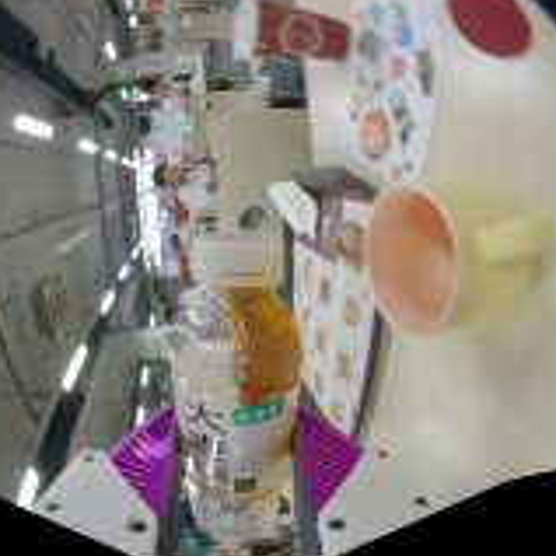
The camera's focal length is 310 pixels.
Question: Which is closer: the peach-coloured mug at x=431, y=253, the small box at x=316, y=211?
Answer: The peach-coloured mug

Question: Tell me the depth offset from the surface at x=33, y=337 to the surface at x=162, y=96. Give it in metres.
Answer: Approx. -1.22 m

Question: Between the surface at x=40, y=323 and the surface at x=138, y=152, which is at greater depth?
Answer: The surface at x=138, y=152

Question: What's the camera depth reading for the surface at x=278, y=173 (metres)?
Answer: Approx. 0.69 m

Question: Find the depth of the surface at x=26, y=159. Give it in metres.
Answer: Approx. 3.43 m

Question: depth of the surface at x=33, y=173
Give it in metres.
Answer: Approx. 3.70 m

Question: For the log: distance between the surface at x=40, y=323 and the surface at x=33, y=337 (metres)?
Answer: Approx. 0.57 m

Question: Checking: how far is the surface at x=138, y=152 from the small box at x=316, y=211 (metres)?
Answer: Approx. 7.73 m

